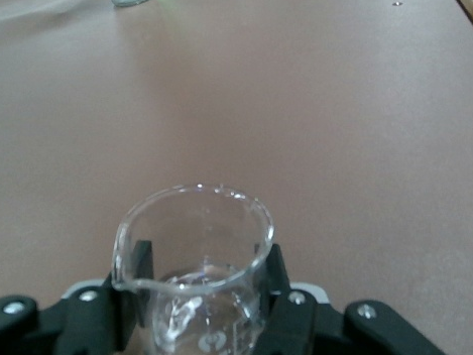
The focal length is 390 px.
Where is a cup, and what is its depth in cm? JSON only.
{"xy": [193, 245], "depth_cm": 16.8}
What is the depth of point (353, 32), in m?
0.38
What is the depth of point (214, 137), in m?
0.27
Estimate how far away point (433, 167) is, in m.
0.21
